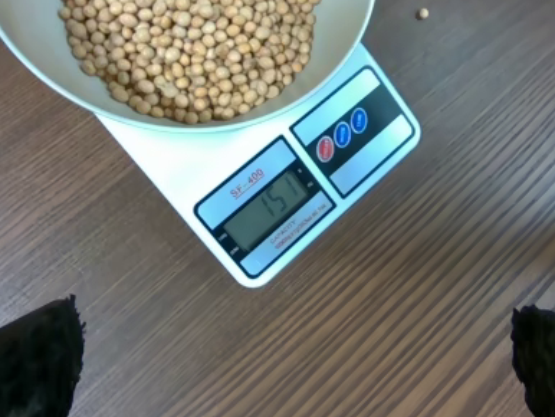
### Tell me whether the display at [271, 206] is left or right of the end effector.
Left.

### Find the distance between the display at [271, 206] and the camera. [cm] No need to be exact.
27 cm.

